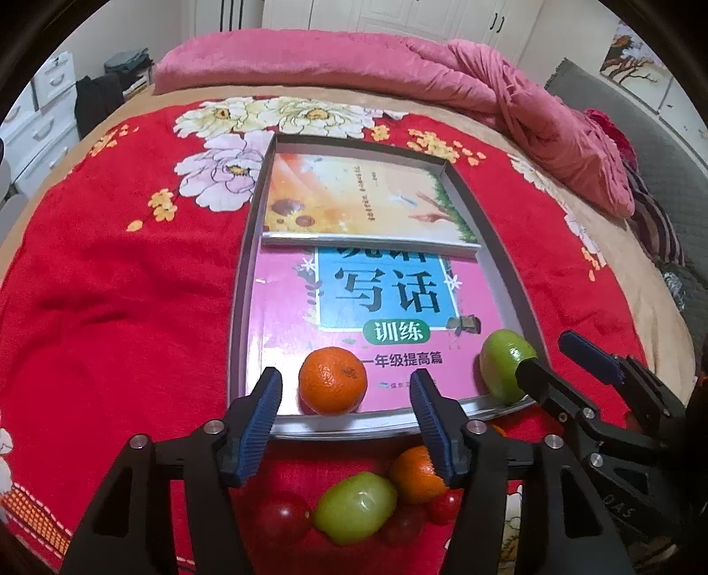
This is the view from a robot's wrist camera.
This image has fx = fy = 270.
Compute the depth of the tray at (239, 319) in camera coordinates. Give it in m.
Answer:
The camera is 0.156 metres from the tray at (239, 319).
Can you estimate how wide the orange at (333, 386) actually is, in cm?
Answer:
That'd be about 3.8 centimetres.
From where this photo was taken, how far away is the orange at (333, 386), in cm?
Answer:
Around 13.6 centimetres.
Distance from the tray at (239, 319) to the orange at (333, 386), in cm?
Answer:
I get 7.0 centimetres.
